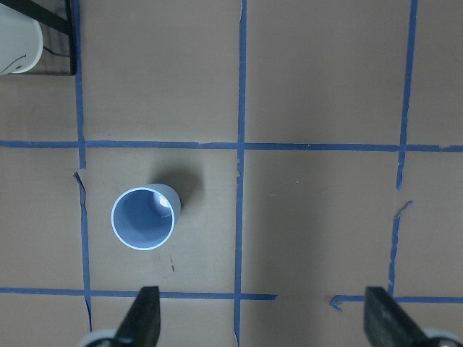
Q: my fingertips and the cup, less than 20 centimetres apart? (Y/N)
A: N
